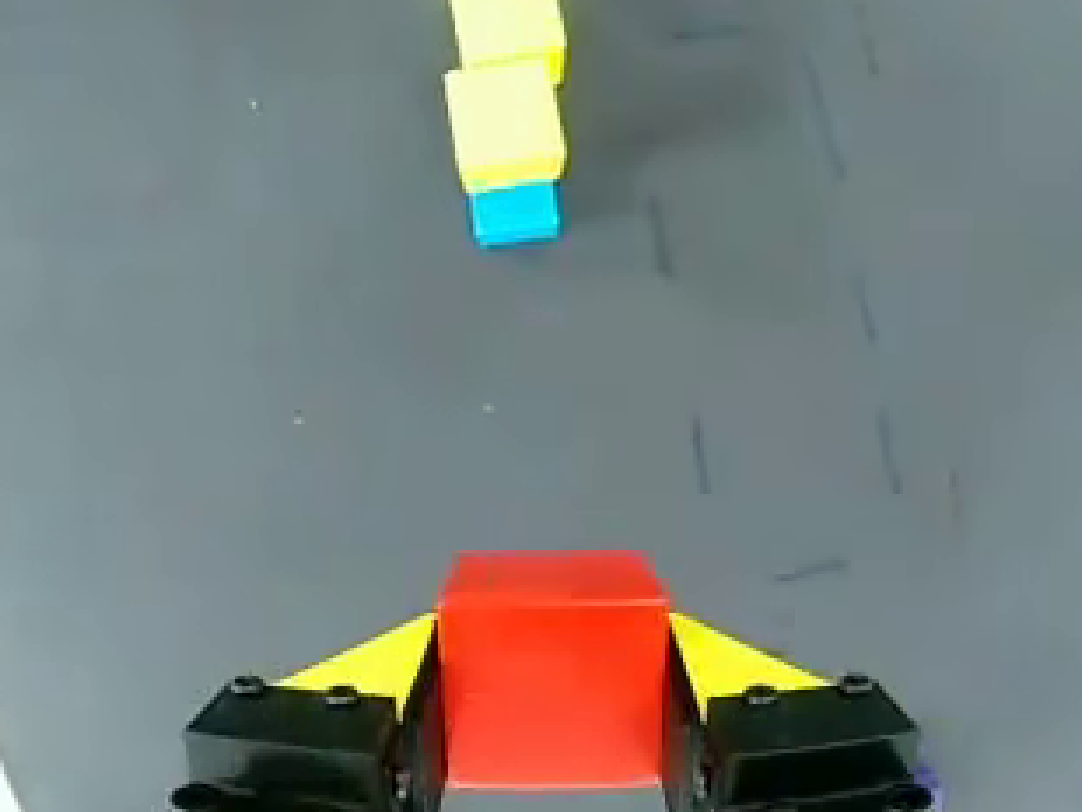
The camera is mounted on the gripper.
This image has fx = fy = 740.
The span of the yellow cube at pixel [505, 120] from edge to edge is 3 cm.
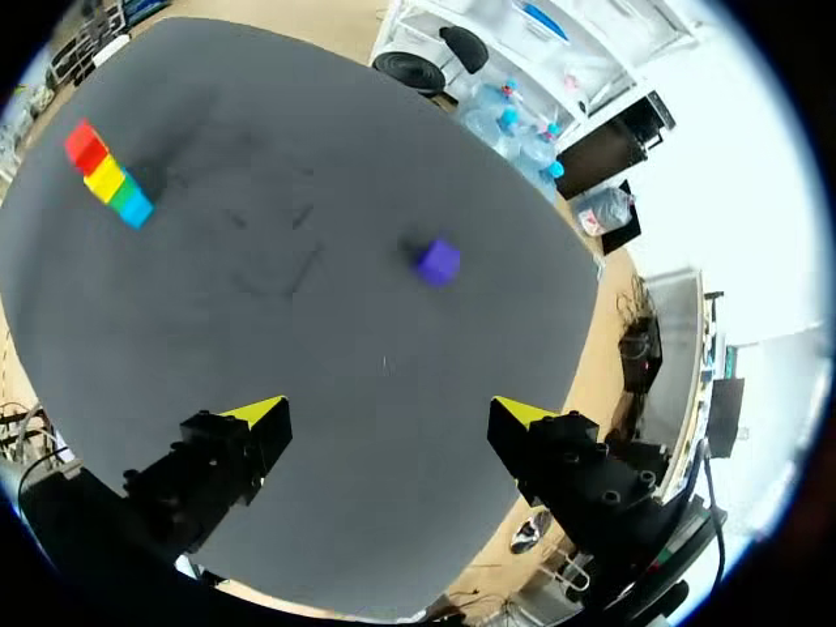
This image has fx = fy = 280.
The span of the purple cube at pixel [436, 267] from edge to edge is 4 cm.
